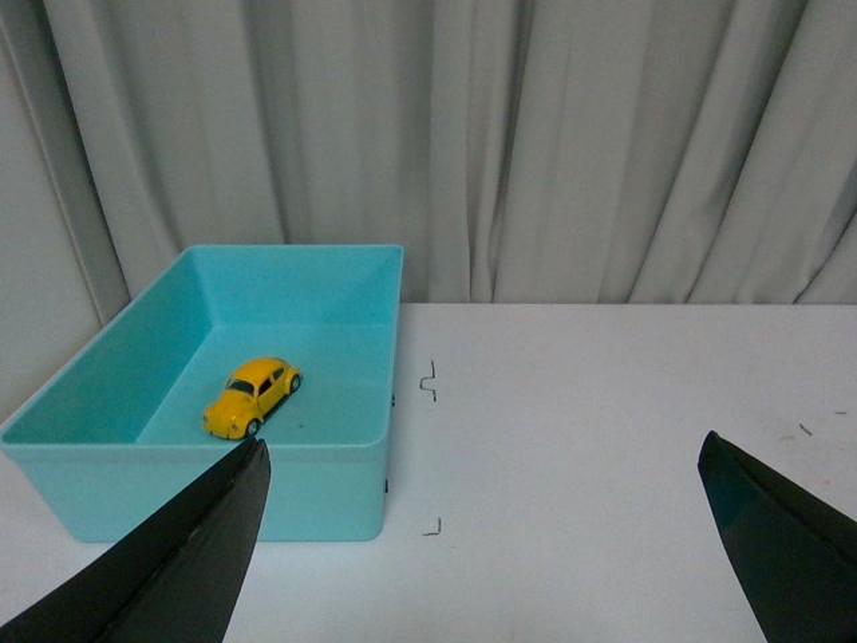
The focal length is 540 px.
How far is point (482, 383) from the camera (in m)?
0.545
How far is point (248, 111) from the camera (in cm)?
53.0
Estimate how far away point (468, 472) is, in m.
0.442
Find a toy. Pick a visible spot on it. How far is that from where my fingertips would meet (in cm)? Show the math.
Where the fingertips would meet: at (474, 441), depth ~ 10.2 cm
Toy: at (263, 382), depth ~ 46.5 cm
Ahead = object depth - fingertip depth = 46.5 - 10.2 = 36.3 cm
Right of the fingertips ~ -15.2 cm
Down from the fingertips ~ 2.5 cm
Total distance = sqrt(ahead**2 + right**2 + down**2) = sqrt(36.3**2 + (-15.2)**2 + 2.5**2) = 39.4 cm
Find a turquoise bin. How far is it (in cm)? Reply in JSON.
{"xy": [182, 334], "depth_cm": 56.1}
